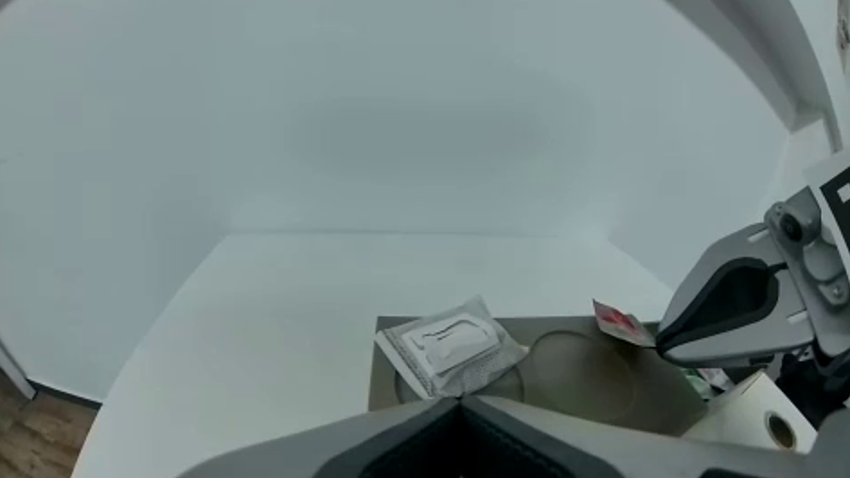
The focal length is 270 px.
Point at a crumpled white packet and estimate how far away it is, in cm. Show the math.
Pixel: (451, 349)
Edge pixels: (399, 371), (507, 333)
Span in the image = √((507 − 399)² + (371 − 333)²) = 114 px
Physical span ≈ 7.2 cm
Distance from the camera = focal length × physical span ÷ span in the image = 270 × 7.2 ÷ 114 = 17.1 cm
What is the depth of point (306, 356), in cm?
23.0
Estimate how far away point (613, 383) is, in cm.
17.1
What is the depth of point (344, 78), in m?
0.328
